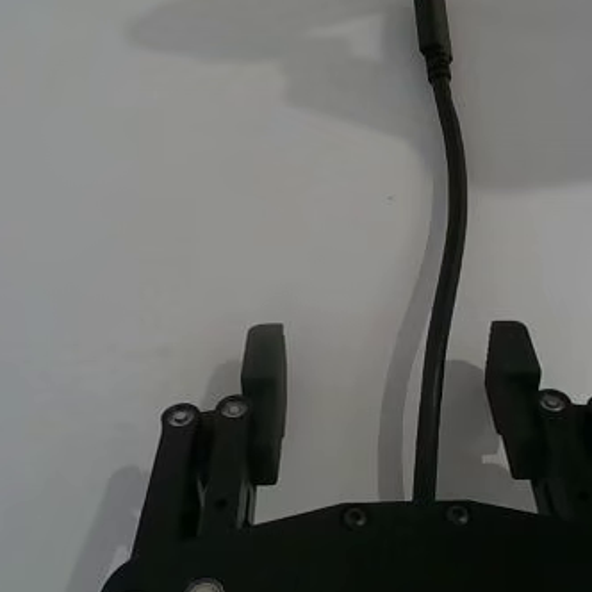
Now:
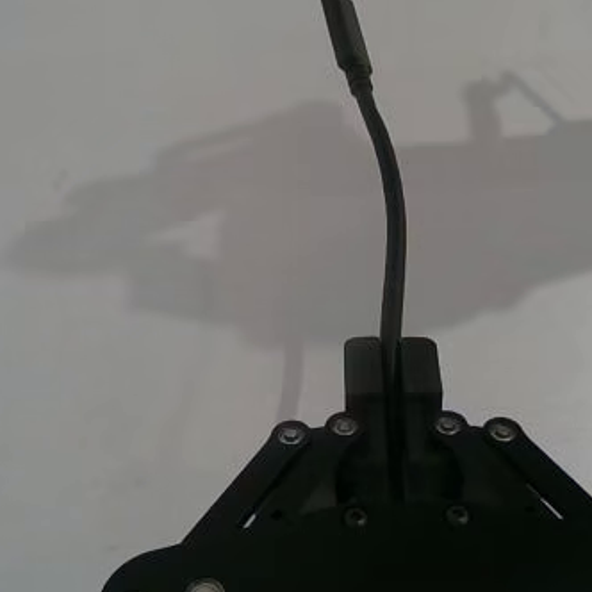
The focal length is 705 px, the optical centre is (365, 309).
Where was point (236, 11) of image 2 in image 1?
out of view
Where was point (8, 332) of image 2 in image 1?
[14, 167]
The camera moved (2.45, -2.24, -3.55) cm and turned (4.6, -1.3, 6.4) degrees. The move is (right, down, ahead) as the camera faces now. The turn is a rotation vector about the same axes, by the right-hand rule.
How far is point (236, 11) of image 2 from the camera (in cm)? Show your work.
Match in image 1: out of view, so can't triangulate
Estimated depth ≈ 31.0 cm
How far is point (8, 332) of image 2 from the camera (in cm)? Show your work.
Match in image 1: (14, 167)
Lens distortion: small
Without the rotation = (14, 167) rotated by (-4.6, 1.3, -6.4) degrees = (27, 264)
Parallax in y = 264 - 332 = -68 px
Pixels from centre = 264 - 309 = -45 px
Depth = (focal length · move down - pixels from centre · move ahead) / parallax = (705 · (-2.24) - (-45) · (-3.55)) / (-68) = (-1579.2 - 159.75) / (-68) = -1738.95 / (-68) = 25.6 cm
